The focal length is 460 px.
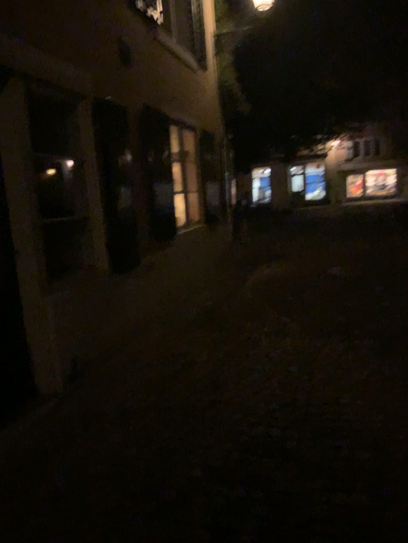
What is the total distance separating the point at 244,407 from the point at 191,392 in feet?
1.43

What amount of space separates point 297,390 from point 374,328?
1281 millimetres

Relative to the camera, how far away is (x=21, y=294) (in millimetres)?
3205

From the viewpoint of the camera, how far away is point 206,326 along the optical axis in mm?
4570

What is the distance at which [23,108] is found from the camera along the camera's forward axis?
3.04 m

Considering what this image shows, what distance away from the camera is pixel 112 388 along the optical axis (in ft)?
11.3

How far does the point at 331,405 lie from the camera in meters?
3.03

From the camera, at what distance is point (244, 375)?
141 inches

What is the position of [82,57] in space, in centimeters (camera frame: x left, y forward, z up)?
(98, 371, 170)

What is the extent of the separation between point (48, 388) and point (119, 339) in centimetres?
99

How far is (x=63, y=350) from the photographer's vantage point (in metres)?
3.39

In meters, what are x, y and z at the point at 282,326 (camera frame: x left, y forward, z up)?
(-0.77, 4.43, -0.59)

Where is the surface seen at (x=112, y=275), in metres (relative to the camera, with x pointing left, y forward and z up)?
(0.82, 4.11, -0.09)

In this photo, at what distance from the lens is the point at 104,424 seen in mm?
2947

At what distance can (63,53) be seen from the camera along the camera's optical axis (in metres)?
3.48
